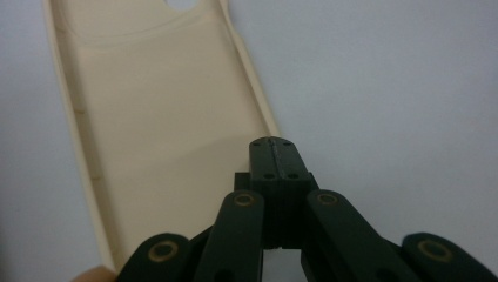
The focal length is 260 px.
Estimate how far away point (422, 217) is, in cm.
11.6
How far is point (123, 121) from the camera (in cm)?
11.5
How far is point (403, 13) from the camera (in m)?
0.140
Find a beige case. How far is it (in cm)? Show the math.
Location: (168, 111)
Endpoints: (74, 136), (260, 92)
Size in the image = √((260 - 74)² + (136 - 92)²) = 191 px
Real size ≈ 8.2 cm
Distance = focal length × real size / size in the image = 260 × 8.2 / 191 = 11.2 cm
